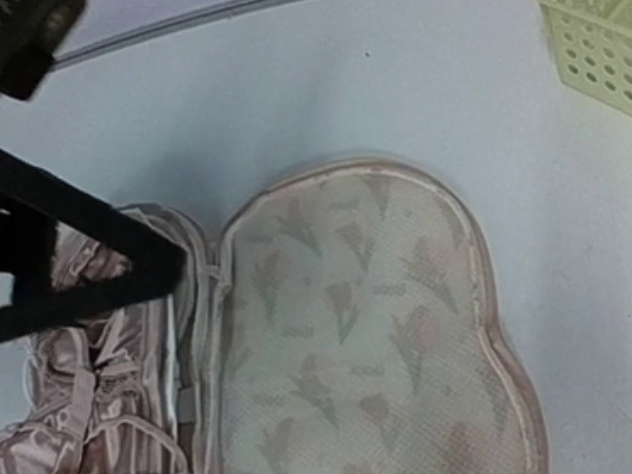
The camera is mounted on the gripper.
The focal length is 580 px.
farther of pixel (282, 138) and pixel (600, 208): pixel (282, 138)
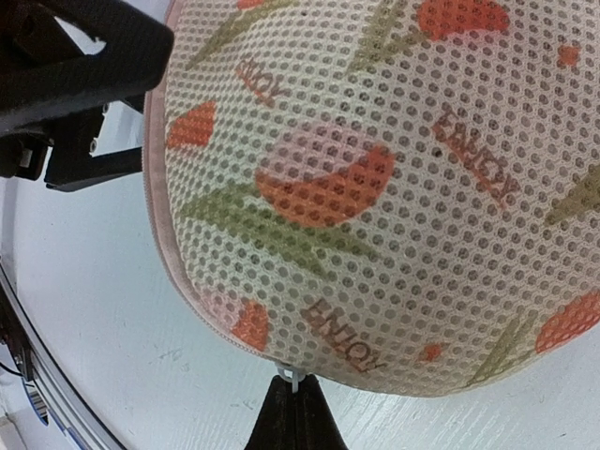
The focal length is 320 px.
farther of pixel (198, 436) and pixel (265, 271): pixel (198, 436)
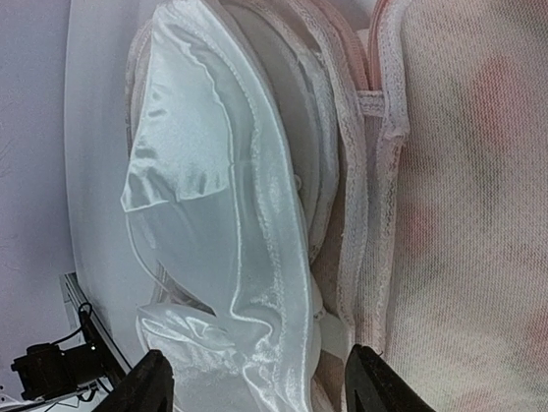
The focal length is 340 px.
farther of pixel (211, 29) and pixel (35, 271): pixel (35, 271)
